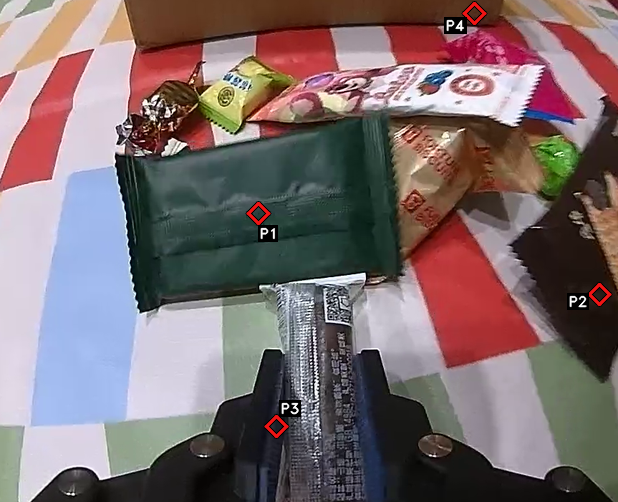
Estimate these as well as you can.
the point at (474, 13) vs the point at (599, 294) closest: the point at (599, 294)
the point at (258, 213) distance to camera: 139 millimetres
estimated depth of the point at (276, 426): 88 millimetres
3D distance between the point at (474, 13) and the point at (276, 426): 270 millimetres
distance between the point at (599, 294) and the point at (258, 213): 118 millimetres
